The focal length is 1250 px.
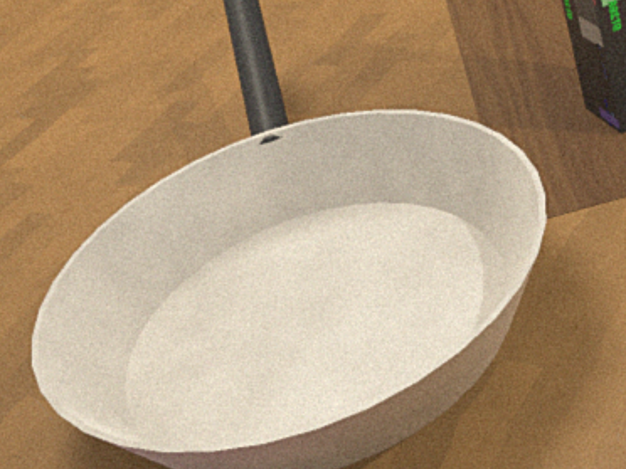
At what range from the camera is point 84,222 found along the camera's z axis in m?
0.749

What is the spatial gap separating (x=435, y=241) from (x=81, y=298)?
172 millimetres

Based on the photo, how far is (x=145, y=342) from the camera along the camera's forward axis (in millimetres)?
627

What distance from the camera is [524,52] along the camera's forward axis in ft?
2.473

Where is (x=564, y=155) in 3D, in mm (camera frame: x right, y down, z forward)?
(132, -42, 650)

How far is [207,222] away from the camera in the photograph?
669 millimetres

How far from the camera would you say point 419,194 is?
2.123 ft

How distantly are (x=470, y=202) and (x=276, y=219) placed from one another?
11.2 centimetres

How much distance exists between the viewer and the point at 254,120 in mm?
688

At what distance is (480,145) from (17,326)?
26.2 cm

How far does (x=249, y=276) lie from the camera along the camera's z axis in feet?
2.114

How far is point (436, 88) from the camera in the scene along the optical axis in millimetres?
752

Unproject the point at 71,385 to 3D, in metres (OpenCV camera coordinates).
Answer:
(-0.105, 0.066, 0.569)
